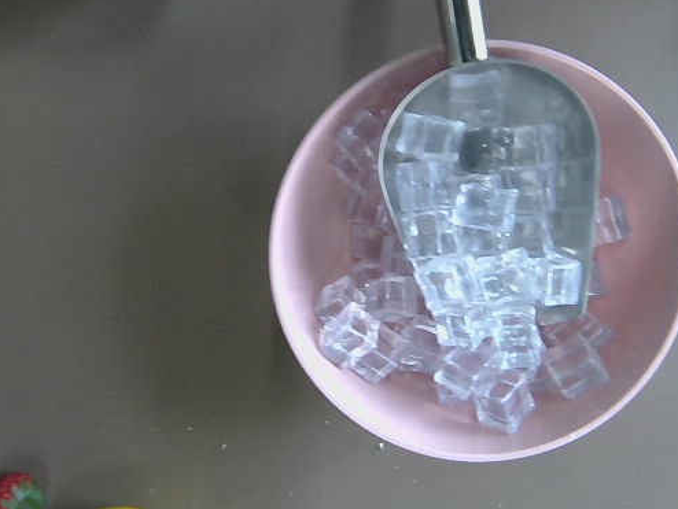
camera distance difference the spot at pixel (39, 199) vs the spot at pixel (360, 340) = 5.6 centimeters
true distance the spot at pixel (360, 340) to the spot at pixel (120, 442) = 17.9 centimeters
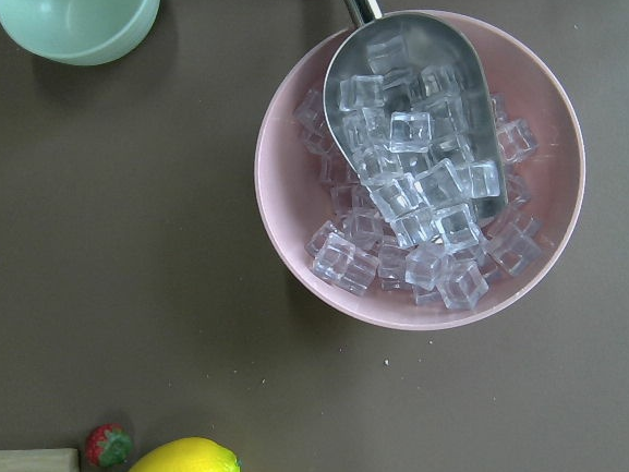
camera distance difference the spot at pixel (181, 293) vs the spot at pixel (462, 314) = 11.3 centimeters
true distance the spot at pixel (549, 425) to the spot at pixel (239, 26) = 40.6 centimeters
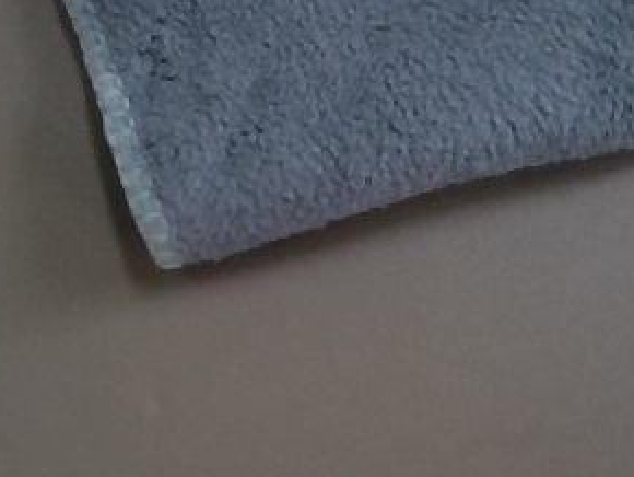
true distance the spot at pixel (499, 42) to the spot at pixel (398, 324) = 5.9 centimeters
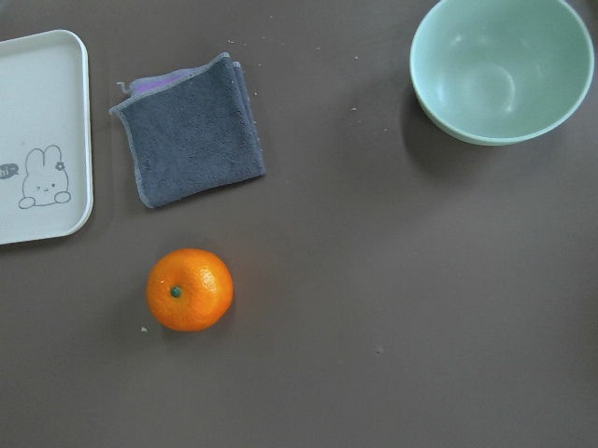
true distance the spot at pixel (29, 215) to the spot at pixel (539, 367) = 49.8 centimeters
